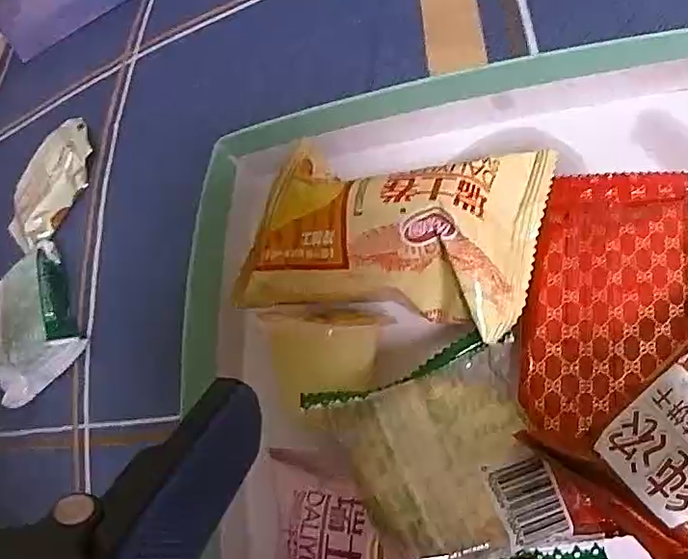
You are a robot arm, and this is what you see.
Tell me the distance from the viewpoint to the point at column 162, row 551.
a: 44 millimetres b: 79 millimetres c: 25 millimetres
b

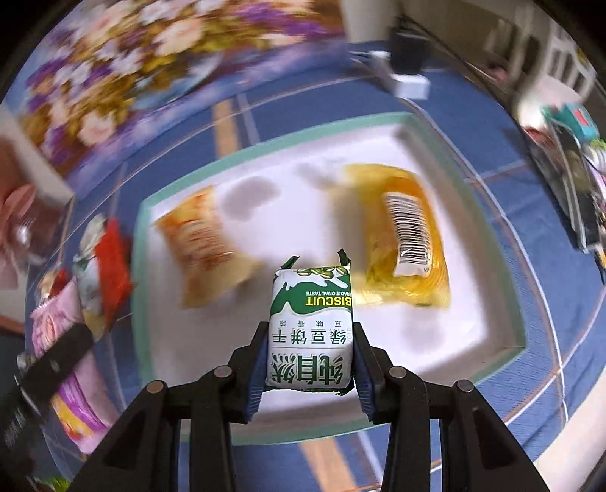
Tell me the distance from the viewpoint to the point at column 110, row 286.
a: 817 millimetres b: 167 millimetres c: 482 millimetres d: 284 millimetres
b

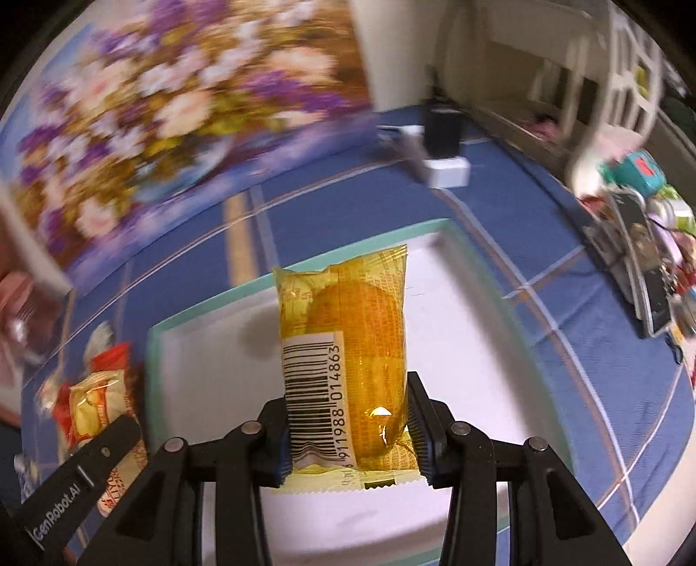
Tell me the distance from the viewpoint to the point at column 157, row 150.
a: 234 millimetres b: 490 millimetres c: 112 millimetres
a

